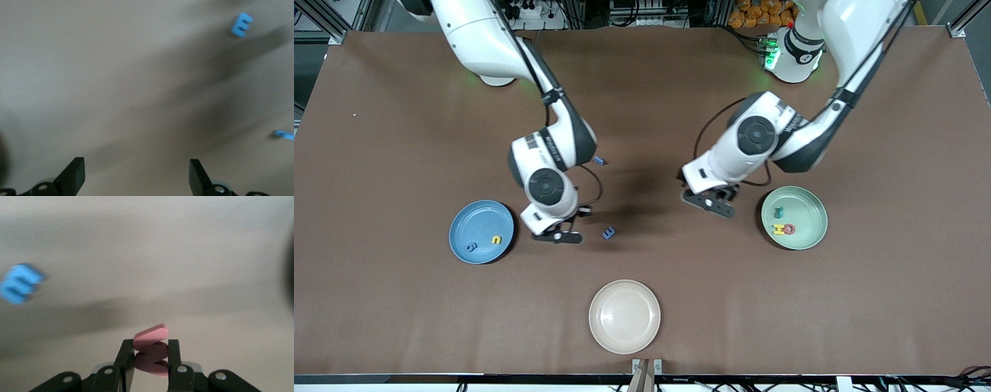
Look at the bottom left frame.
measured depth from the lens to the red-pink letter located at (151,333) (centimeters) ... 15
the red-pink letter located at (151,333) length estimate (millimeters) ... 31
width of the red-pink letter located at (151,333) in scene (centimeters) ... 2
